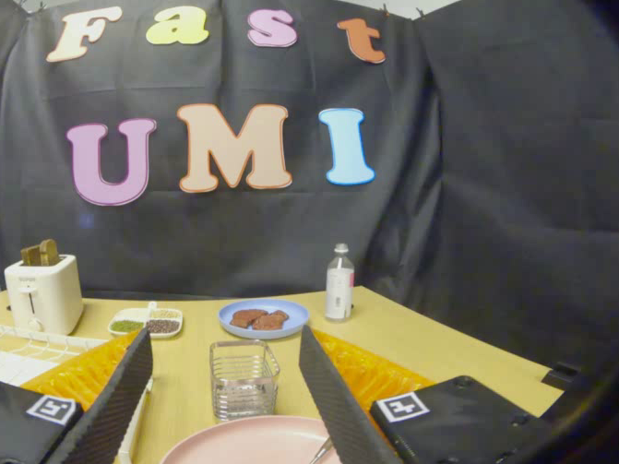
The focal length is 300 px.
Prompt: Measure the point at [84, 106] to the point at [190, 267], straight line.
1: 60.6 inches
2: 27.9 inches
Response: 2: 27.9 inches

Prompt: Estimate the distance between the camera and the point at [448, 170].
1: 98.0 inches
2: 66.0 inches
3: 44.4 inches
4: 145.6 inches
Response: 3: 44.4 inches

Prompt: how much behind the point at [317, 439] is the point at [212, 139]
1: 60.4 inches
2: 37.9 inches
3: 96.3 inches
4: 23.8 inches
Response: 4: 23.8 inches

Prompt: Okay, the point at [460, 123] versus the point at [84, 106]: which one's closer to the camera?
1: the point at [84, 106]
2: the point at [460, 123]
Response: 1: the point at [84, 106]

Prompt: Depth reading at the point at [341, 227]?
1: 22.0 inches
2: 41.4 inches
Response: 2: 41.4 inches

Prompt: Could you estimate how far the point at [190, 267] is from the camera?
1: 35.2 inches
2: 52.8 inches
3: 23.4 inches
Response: 1: 35.2 inches

